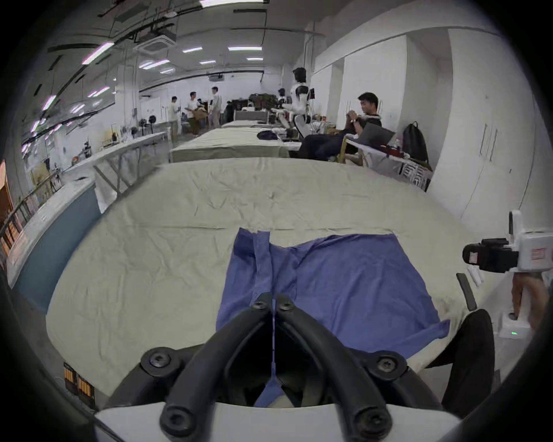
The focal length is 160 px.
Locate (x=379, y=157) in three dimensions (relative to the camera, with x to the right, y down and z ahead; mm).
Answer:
(1077, -676, 1417)

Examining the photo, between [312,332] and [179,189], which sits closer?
[312,332]

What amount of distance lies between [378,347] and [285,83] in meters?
7.868

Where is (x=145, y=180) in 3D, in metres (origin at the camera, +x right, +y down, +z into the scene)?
(-0.713, -0.227, 0.688)

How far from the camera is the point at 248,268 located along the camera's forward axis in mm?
336

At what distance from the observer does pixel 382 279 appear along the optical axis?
34.1 centimetres

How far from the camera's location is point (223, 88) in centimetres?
503.1

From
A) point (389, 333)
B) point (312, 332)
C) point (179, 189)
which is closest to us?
point (312, 332)

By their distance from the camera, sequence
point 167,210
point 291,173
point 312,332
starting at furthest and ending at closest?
1. point 291,173
2. point 167,210
3. point 312,332

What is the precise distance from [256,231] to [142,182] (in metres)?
0.725

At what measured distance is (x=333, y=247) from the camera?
42.4 cm

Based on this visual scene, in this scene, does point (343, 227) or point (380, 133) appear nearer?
point (343, 227)

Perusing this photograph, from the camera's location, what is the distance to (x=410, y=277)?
0.343 m

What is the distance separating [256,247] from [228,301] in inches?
5.52

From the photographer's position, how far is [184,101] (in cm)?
458.7

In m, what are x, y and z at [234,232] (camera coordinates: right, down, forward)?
(-0.115, 0.028, 0.440)

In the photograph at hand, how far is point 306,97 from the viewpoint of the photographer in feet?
5.957

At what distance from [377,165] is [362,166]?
0.198 meters

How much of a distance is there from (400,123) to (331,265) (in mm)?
2104

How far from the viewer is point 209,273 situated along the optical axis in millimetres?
329

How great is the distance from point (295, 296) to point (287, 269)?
0.222 feet

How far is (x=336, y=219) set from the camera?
524mm

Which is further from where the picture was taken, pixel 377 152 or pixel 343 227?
pixel 377 152
